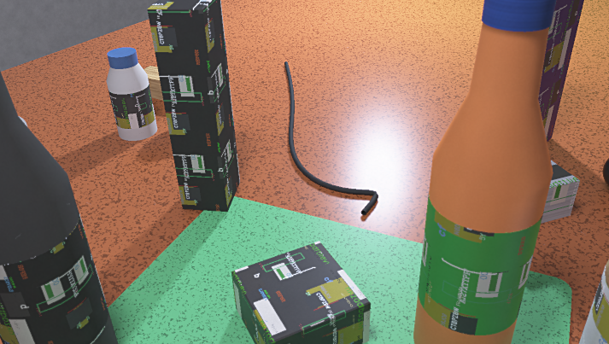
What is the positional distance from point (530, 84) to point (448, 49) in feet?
1.938

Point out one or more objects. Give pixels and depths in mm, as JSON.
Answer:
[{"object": "box", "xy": [196, 96], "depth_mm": 435}, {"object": "bottle", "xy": [130, 96], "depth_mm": 586}]

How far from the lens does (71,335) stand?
1.015 feet

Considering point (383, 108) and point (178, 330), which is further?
point (383, 108)

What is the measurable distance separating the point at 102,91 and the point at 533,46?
61.1 centimetres

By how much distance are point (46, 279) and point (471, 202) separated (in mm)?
220

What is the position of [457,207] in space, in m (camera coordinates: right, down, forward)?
(0.078, 0.018, 0.284)

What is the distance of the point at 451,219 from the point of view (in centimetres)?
29.1

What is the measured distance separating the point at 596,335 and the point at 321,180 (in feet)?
0.993

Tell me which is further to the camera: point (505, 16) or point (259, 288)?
point (259, 288)

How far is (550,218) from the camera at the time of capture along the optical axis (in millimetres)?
474

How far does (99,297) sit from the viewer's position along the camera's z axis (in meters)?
0.327

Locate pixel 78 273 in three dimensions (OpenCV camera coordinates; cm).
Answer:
(-12.3, 5.5, 30.1)

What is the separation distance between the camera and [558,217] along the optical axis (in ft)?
1.562

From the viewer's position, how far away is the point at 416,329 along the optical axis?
361mm

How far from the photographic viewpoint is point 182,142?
46.0 centimetres

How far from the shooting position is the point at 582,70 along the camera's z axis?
29.19 inches
